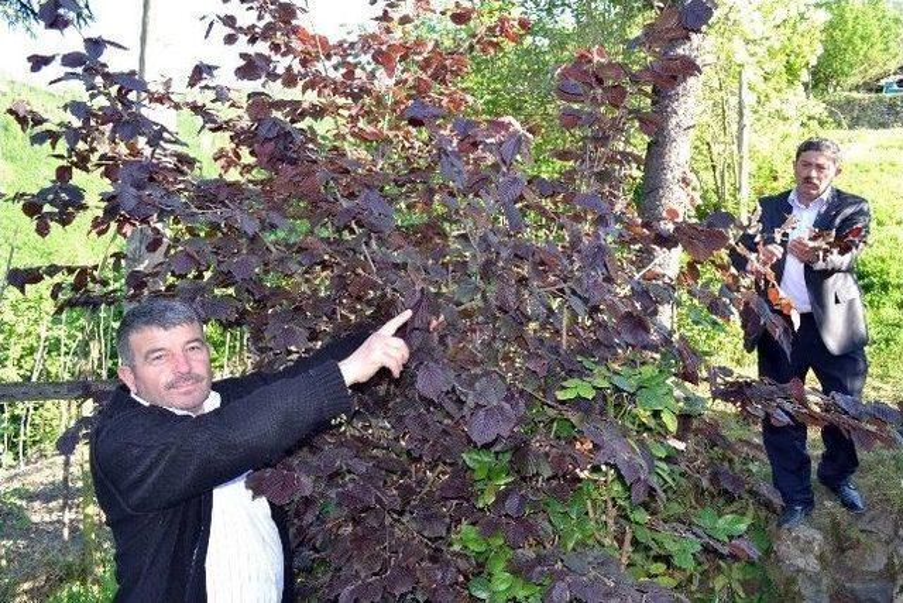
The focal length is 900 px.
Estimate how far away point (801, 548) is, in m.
4.02
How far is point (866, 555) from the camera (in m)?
4.10
